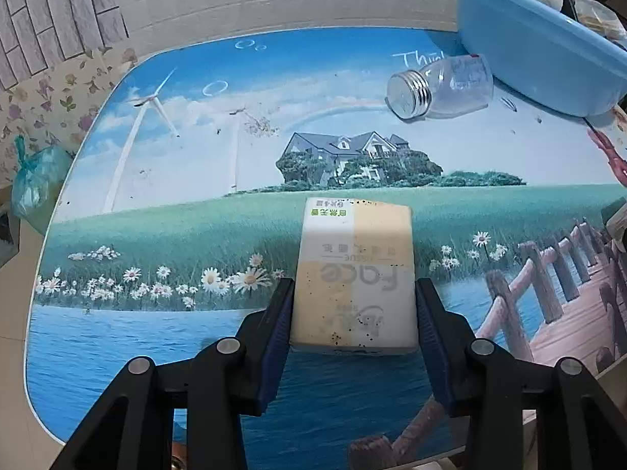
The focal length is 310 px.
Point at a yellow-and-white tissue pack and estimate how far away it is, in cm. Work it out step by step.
Position in the image: (357, 279)
Opposite edges: (297, 271), (414, 280)
Size in pixels = sqrt((414 - 297)**2 + (280 - 271)**2) = 117 px
Actual size ~ 4.3 cm
Depth = focal length * actual size / size in pixels = 310 * 4.3 / 117 = 11.4 cm
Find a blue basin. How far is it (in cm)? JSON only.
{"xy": [549, 70], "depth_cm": 19.5}
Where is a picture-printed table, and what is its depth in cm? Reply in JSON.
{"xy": [229, 151], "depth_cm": 17.9}
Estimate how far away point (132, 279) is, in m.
0.13
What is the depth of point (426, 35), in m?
0.30
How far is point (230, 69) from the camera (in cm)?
23.6
